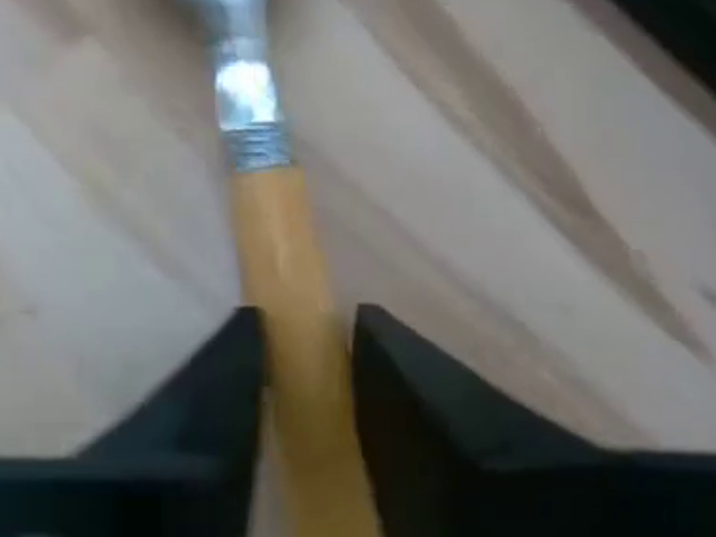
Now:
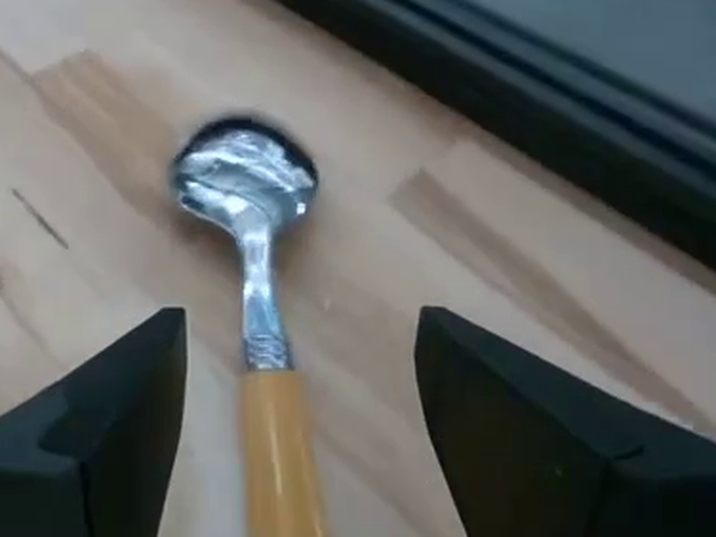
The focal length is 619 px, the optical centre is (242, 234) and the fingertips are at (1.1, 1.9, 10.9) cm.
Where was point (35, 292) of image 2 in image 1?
out of view
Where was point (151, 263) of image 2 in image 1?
[25, 60]
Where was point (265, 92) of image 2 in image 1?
out of view
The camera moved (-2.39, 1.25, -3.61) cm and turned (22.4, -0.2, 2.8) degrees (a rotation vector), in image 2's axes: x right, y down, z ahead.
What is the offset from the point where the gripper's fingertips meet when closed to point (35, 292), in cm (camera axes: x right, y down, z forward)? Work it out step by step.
Same point in image 1: out of view, so can't triangulate
Depth ≈ 17.6 cm
Right of the camera = (x - centre x) · depth / focal length = (35 - 242) · 17.6 / 619 = -5.9 cm
Down from the camera = (y - centre y) · depth / focal length = (292 - 234) · 17.6 / 619 = 1.6 cm
From the fingertips = (right, down, depth) - fingertips = (-5.9, 1.6, 17.6) - (1.1, 1.9, 10.9) = (-7.0, -0.3, 6.7) cm
Between the fingers? no
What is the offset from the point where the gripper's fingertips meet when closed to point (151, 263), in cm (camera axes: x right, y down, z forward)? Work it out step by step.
Same point in image 1: (25, 60)
Lens distortion: small
Without the rotation = (25, 60) rotated by (-22.4, 0.2, -2.8) degrees = (31, 317)
Shift in x = 31 - 151 = -120 px
Pixels from centre = 31 - 242 = -211 px
Depth = (focal length · move right - pixels from centre · move ahead) / shift = (619 · (-2.39) - (-211) · (-3.61)) / (-120) = (-1479.41 - 761.71) / (-120) = -2241.12 / (-120) = 18.7 cm
Right of the camera = (x - centre x) · depth / focal length = (151 - 242) · 18.7 / 619 = -2.7 cm
Down from the camera = (y - centre y) · depth / focal length = (263 - 234) · 18.7 / 619 = 0.9 cm
From the fingertips = (right, down, depth) - fingertips = (-2.7, 0.9, 18.7) - (1.1, 1.9, 10.9) = (-3.8, -1.0, 7.8) cm
Between the fingers? no
